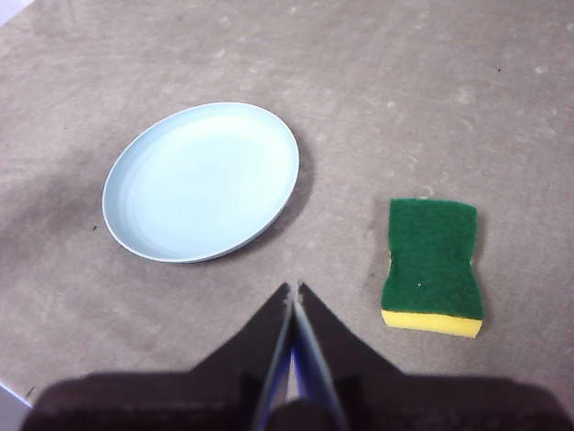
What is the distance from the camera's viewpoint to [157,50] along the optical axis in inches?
23.57

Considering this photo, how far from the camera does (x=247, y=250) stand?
1.261ft

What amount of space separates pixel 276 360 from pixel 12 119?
0.62 metres

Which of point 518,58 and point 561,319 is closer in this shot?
point 561,319

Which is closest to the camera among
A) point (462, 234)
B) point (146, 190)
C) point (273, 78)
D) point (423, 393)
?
point (423, 393)

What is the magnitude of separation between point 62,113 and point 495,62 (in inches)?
21.10

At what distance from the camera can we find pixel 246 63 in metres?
0.54

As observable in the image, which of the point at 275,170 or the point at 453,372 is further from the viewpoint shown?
the point at 275,170

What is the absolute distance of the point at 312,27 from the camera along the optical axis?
56.1 centimetres

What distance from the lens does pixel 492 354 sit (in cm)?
29.6

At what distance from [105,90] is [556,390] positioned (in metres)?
0.59

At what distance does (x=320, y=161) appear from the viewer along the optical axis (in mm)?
428

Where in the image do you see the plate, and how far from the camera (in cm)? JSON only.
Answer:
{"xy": [202, 179], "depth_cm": 43.6}

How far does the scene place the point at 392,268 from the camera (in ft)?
1.04

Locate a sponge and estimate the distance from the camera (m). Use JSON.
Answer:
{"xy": [433, 266], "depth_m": 0.309}

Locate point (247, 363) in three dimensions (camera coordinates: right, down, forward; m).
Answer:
(-0.008, 0.029, 0.082)

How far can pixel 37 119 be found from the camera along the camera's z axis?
55.6 centimetres

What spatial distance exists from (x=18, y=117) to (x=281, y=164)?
39.3 centimetres

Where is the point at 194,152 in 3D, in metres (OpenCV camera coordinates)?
(-0.101, -0.069, 0.458)
